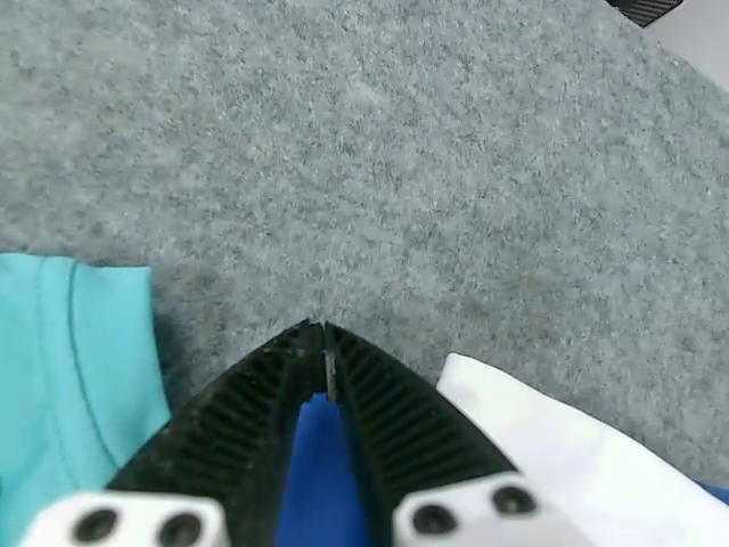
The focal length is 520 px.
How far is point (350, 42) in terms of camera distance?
0.627 feet

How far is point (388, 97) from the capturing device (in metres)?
0.193

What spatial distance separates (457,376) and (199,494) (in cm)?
9.8

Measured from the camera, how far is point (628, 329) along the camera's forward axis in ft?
0.707

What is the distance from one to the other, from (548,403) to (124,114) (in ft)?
0.516

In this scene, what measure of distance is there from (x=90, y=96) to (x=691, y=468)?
26.5cm

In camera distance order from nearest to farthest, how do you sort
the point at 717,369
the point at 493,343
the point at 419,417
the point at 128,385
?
the point at 419,417, the point at 128,385, the point at 493,343, the point at 717,369

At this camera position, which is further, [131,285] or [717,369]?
[717,369]

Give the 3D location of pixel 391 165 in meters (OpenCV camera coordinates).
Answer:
(0.012, -0.037, 0.189)

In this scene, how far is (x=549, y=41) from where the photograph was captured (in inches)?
8.80

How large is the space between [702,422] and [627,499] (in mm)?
94

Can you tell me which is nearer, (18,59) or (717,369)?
(18,59)

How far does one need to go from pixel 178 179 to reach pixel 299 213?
39mm

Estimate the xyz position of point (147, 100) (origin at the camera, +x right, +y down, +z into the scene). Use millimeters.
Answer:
(-66, -52, 163)

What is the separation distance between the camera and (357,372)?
0.114m

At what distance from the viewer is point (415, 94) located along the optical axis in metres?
0.197

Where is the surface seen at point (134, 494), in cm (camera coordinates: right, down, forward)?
(-3.4, 3.4, 7.9)

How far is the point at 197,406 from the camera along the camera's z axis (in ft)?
0.327

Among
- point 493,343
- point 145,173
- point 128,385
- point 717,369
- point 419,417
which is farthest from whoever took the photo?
point 717,369

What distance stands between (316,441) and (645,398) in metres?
0.146

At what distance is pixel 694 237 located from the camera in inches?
9.36

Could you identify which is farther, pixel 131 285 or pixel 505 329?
pixel 505 329

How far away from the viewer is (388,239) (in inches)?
7.22
